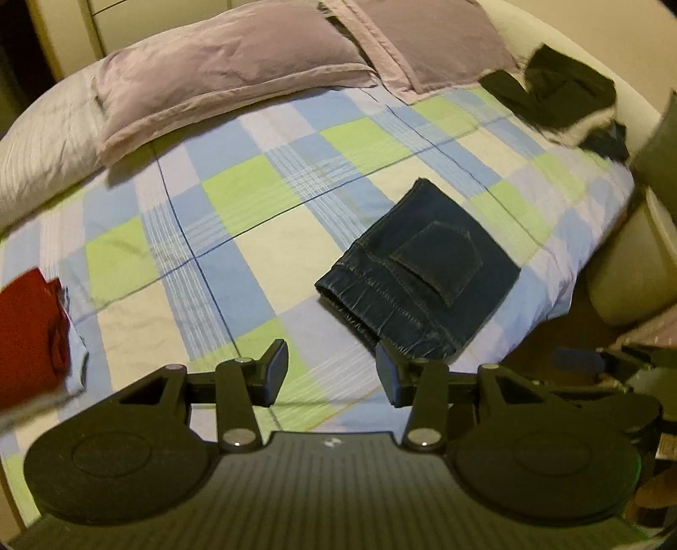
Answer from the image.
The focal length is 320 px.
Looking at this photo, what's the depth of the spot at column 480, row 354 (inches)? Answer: 17.2
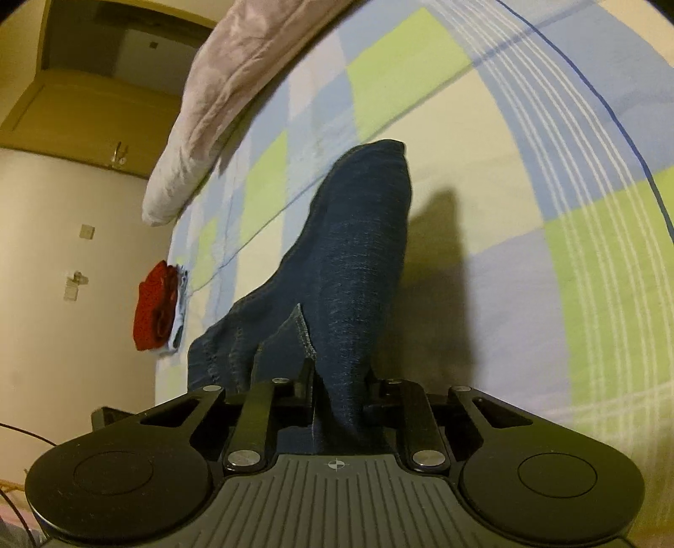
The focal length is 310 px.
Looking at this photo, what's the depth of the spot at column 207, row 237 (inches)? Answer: 30.1
